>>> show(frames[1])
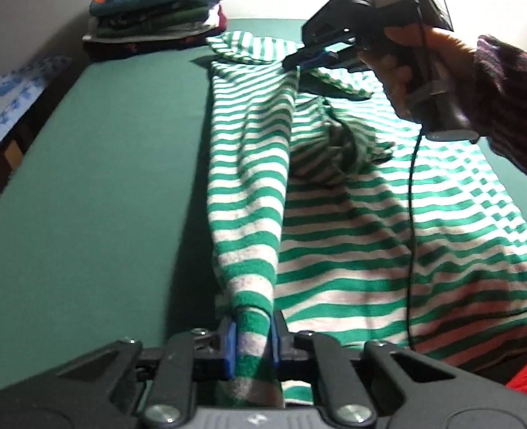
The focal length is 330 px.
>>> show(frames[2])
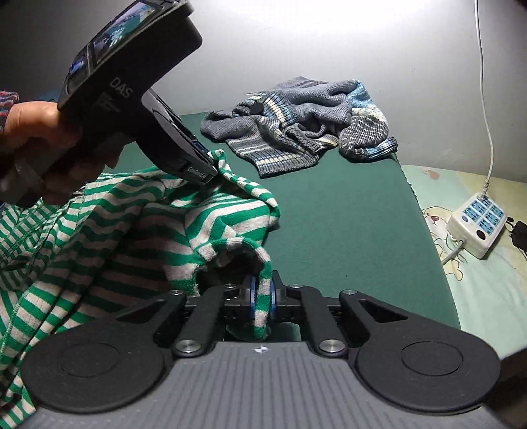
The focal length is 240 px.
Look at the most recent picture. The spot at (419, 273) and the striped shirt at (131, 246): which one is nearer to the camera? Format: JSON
{"value": "spot at (419, 273)"}
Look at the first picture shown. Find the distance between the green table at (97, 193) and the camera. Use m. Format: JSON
{"value_m": 0.301}
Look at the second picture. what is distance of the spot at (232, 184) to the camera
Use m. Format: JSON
{"value_m": 0.234}
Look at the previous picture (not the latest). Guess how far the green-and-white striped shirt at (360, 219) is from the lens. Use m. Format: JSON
{"value_m": 0.282}
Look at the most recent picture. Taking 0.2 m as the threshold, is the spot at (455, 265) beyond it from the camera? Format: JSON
{"value": true}
